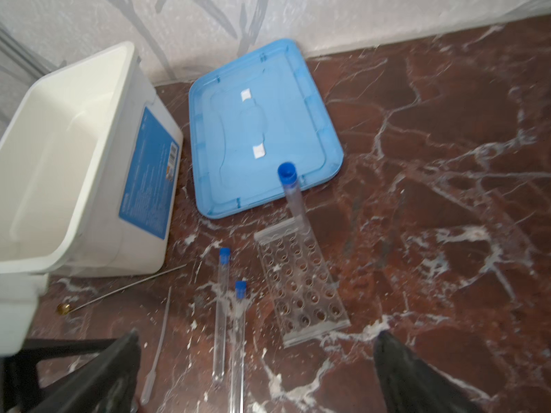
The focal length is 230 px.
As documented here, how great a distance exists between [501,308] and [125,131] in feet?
1.58

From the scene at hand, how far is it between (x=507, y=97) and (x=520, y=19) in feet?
0.48

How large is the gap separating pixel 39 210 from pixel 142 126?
224 millimetres

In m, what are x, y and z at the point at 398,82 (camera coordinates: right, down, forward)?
(0.197, -0.190, 0.402)

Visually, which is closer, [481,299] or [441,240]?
[481,299]

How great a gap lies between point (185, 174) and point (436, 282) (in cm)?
41.5

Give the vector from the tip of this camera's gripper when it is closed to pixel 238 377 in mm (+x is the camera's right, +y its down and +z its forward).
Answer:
(-37, 149, 194)

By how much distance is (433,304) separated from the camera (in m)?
0.28

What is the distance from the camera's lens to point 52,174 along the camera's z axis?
380 millimetres

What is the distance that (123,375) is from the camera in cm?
7.7

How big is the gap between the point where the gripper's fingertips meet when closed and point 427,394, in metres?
0.06

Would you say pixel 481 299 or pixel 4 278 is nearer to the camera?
pixel 4 278

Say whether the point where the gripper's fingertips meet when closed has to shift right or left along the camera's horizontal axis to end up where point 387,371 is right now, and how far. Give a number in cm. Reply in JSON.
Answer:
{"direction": "right", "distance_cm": 5.0}

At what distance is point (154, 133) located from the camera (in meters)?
0.37

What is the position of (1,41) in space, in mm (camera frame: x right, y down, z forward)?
(-696, -395, 527)

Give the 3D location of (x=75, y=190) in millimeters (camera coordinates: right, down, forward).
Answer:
(-385, -29, 412)

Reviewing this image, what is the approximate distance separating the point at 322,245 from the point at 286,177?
0.16 m

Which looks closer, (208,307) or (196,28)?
(208,307)

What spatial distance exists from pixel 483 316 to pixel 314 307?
0.17 metres

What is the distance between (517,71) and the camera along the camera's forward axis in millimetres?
361

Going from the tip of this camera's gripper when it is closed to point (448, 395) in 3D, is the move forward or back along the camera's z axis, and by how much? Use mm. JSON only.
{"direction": "back", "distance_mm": 27}

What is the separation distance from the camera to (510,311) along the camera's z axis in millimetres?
261

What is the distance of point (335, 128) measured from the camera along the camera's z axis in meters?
0.40

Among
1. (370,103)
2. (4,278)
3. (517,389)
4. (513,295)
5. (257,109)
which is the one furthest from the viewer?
(257,109)

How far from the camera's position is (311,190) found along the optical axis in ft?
1.20

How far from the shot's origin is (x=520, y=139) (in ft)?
1.07

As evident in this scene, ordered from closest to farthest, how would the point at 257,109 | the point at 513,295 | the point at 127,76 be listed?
the point at 513,295
the point at 127,76
the point at 257,109
